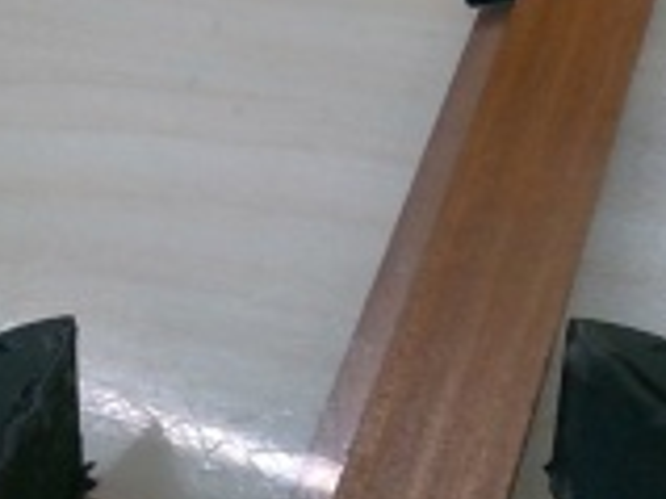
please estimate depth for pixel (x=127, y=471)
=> 14.9 cm
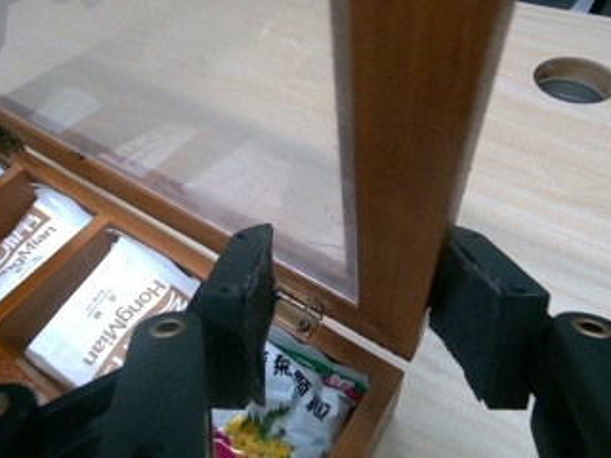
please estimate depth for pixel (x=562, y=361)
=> 6.0 cm
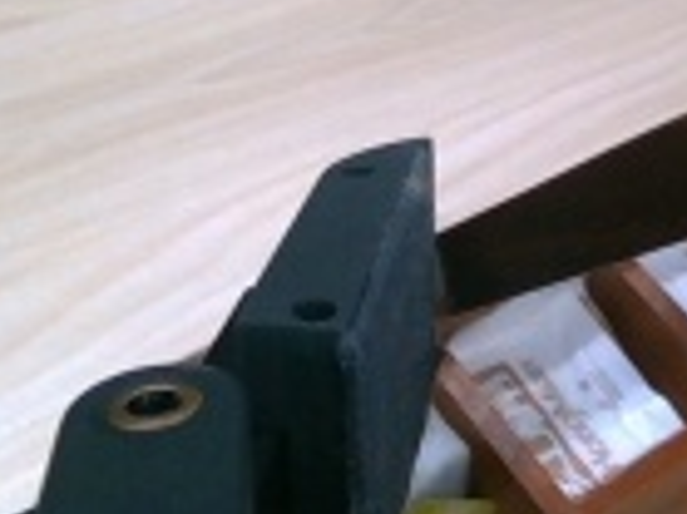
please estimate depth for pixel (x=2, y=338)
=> 32.1 cm
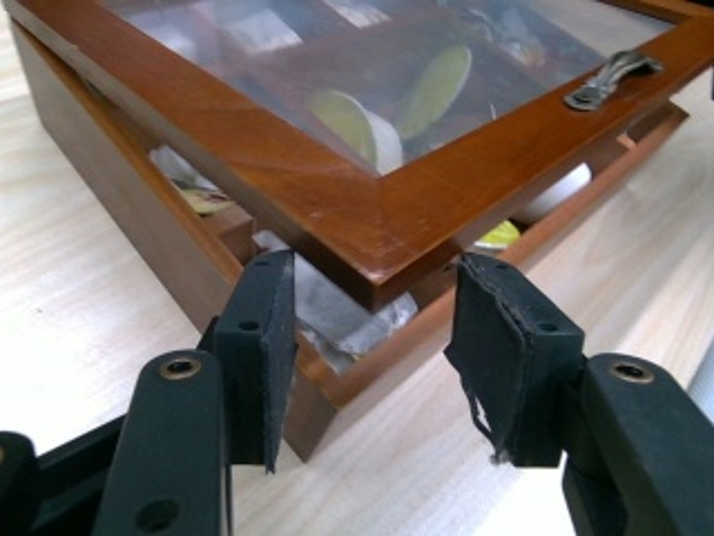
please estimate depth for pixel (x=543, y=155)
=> 12.8 cm
